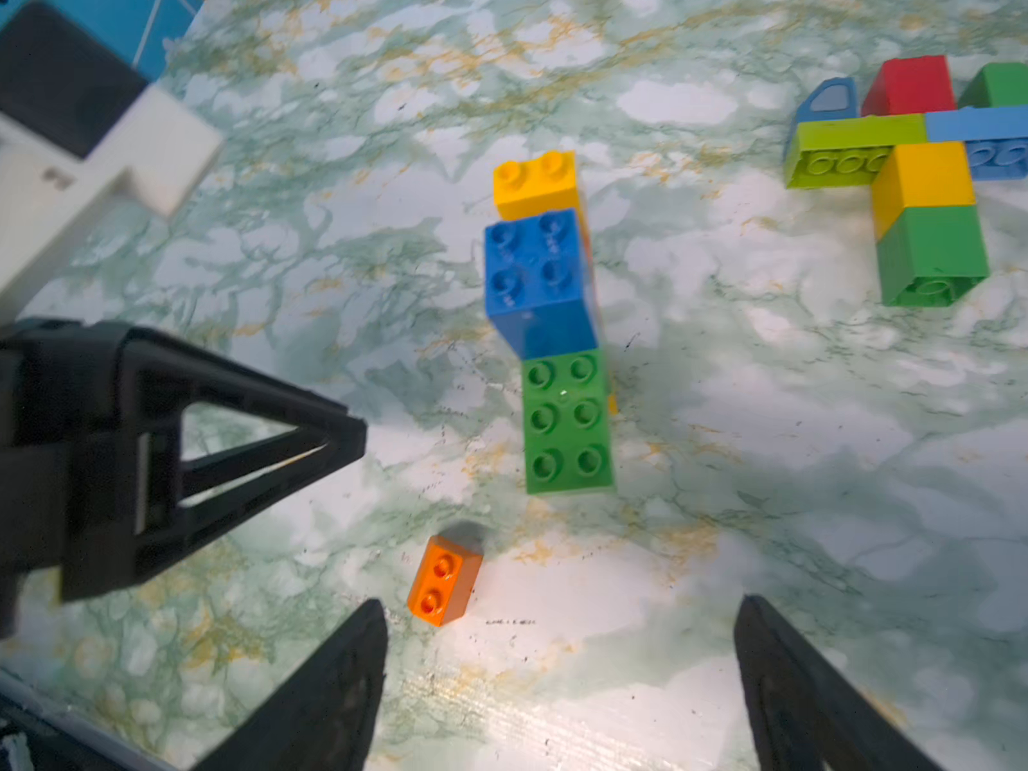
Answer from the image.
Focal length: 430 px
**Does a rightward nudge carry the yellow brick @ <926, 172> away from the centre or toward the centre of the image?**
away from the centre

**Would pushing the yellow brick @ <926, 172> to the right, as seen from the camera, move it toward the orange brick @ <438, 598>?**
no

